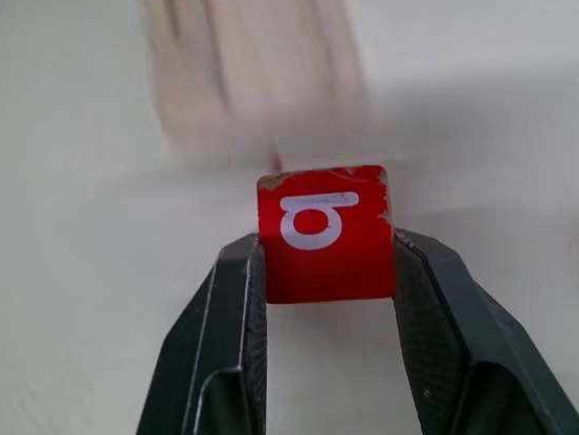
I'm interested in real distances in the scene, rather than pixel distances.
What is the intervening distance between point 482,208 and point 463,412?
2.72 inches

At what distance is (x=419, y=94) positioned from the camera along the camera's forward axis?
0.127 m

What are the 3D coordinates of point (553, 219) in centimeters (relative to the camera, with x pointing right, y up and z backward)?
(7.5, -0.1, -11.6)

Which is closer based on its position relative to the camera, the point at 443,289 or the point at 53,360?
the point at 443,289

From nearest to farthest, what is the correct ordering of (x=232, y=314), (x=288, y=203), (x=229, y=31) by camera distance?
(x=232, y=314) < (x=288, y=203) < (x=229, y=31)

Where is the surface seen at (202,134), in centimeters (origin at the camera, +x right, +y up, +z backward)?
(-2.5, 2.4, -12.1)

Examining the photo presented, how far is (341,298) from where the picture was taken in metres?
0.090

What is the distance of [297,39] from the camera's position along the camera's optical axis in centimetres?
12.8

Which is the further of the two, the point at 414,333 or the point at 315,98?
the point at 315,98

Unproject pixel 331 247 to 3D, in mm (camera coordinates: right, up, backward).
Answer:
(9, -7, -93)

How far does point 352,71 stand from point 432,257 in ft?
0.240

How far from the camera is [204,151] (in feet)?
0.395

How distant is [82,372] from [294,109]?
0.093 metres

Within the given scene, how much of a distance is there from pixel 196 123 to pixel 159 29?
0.112 feet

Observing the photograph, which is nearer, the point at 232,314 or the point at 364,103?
the point at 232,314

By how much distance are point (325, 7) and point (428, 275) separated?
9.8cm

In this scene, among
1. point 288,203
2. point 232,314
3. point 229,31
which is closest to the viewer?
point 232,314

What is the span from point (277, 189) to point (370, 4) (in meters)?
0.076

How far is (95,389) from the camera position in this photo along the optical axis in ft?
0.348

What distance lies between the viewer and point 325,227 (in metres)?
0.095

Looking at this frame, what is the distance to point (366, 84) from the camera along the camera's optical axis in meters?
0.127

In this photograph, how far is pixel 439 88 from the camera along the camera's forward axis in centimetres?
12.7

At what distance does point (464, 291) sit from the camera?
0.221ft
